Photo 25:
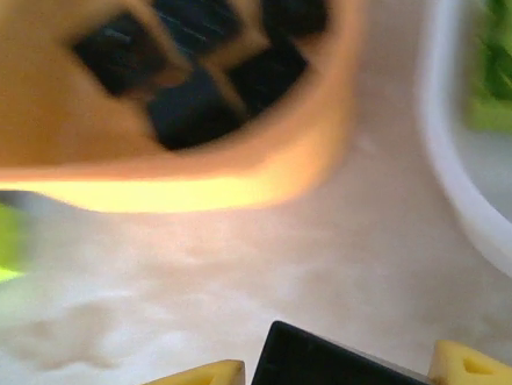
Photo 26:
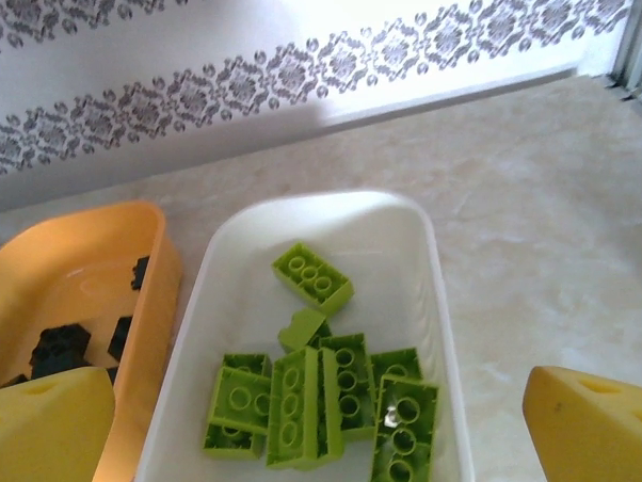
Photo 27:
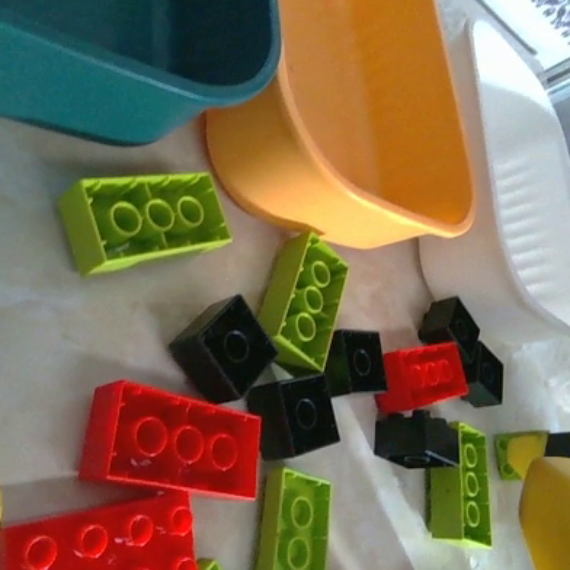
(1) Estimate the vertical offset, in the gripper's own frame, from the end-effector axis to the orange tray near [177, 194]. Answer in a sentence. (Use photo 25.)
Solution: Measured in the wrist cam image, the orange tray near [177, 194]'s vertical distance from the end effector's aim line is 1.3cm up.
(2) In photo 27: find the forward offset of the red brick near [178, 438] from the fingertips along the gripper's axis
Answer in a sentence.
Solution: The along-axis distance from the fingertips to the red brick near [178, 438] works out to 9.0cm.
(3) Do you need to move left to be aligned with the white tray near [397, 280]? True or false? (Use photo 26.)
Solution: false
